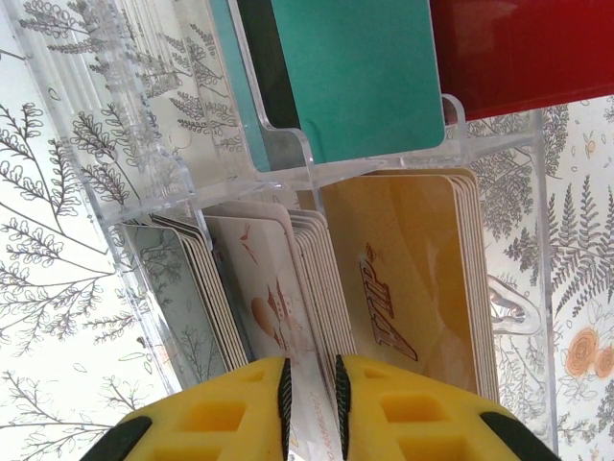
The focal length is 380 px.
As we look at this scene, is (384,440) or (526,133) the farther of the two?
(526,133)

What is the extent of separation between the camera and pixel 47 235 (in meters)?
0.129

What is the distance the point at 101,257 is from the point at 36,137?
0.045 m

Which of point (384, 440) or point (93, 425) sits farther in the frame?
point (93, 425)

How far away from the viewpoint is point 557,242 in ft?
0.836

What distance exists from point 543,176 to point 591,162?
51 millimetres

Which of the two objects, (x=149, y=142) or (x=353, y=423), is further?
(x=149, y=142)

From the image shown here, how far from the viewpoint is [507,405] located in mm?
261

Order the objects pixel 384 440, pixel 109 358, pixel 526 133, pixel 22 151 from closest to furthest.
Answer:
pixel 384 440 → pixel 22 151 → pixel 109 358 → pixel 526 133

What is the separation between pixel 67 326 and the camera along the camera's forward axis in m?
0.136

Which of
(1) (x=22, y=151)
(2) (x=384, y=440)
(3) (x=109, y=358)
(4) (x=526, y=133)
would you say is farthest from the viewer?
(4) (x=526, y=133)

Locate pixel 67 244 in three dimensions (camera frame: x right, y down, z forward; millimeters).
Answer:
(-86, 5, 132)

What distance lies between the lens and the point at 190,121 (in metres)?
0.142

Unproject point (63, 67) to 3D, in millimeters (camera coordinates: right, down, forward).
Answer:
(-82, -54, 123)

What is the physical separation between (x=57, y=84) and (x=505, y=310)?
263 millimetres

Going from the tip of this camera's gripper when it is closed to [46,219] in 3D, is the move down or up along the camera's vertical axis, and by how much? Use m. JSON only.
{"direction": "up", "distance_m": 0.039}

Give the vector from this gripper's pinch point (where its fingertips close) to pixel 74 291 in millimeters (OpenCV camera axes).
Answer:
(-87, -13, 42)

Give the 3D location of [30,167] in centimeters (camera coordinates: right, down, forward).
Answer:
(-9.3, -2.1, 12.4)

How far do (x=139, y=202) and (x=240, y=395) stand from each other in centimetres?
9.5

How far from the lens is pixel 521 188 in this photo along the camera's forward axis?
0.751ft

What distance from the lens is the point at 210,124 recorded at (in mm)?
146

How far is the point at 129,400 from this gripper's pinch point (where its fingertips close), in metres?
0.099

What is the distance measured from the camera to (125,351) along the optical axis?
0.146m

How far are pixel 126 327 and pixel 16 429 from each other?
0.165 ft

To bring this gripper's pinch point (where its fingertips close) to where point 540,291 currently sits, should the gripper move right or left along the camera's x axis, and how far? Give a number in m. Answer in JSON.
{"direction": "right", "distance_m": 0.158}

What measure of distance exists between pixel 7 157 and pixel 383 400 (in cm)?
13.5

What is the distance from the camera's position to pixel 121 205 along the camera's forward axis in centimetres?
13.7
